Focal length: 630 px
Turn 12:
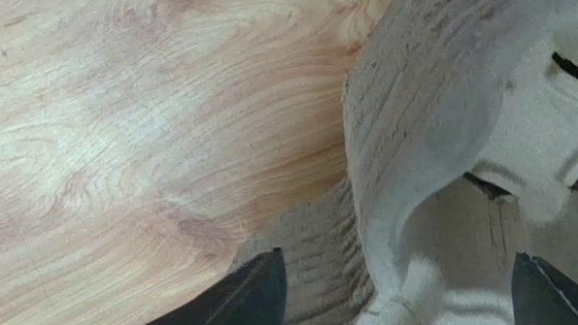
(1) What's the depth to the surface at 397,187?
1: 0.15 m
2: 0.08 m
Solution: 1
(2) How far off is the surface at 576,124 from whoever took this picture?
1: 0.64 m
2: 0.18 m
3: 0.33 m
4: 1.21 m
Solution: 2
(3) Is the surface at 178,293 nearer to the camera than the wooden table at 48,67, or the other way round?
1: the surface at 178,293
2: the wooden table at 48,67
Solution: 2
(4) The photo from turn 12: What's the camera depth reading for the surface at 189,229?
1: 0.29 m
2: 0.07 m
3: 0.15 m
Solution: 1
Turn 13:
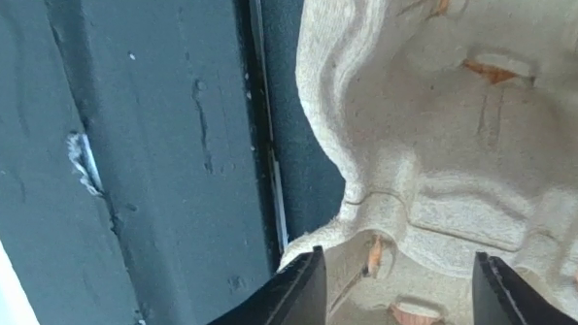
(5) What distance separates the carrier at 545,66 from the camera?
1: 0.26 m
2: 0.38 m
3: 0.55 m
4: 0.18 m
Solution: 4
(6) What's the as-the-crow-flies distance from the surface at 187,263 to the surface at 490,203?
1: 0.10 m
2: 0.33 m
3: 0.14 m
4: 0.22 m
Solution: 3
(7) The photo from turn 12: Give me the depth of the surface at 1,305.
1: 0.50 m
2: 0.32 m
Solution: 2
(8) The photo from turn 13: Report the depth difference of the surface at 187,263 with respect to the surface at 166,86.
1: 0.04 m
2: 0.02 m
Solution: 1
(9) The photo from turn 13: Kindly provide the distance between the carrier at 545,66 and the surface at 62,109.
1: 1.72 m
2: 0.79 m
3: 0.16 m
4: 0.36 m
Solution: 3
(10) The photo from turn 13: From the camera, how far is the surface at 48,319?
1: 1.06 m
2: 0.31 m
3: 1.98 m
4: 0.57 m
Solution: 2
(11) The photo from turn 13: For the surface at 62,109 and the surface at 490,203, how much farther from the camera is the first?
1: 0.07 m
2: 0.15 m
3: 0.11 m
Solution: 1
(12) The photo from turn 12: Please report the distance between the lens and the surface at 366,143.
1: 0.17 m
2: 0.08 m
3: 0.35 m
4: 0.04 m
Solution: 1
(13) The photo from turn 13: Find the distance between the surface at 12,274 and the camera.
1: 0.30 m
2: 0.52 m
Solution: 1
